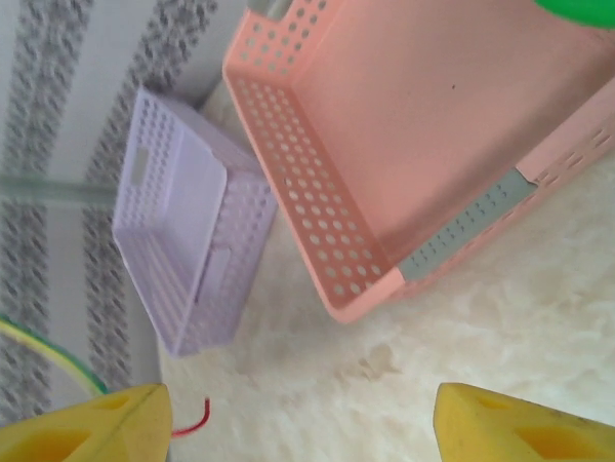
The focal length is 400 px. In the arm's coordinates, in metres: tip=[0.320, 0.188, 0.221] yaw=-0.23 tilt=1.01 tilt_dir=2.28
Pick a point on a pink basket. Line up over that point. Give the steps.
Pink basket: at (410, 123)
Going straight down, the gripper lands at: (598, 330)
Gap right in the image ≈ -0.117 m
Gap up in the image ≈ 0.151 m
Image right, in the arm's axes = (cos(yaw), sin(yaw)) = (cos(-0.23), sin(-0.23)) = (0.974, -0.228)
Image up, in the arm's axes = (-sin(yaw), cos(yaw)) = (0.228, 0.974)
Move = gap right * image right + gap up * image up = -0.117 * (0.974, -0.228) + 0.151 * (0.228, 0.974) = (-0.080, 0.174) m
New position = tip + move = (0.320, 0.188) + (-0.080, 0.174) = (0.240, 0.362) m
Length of the move = sqrt((-0.080)^2 + 0.174^2) = 0.192 m
Lined up before the move (within 0.02 m)? 0.192 >= 0.02, so no
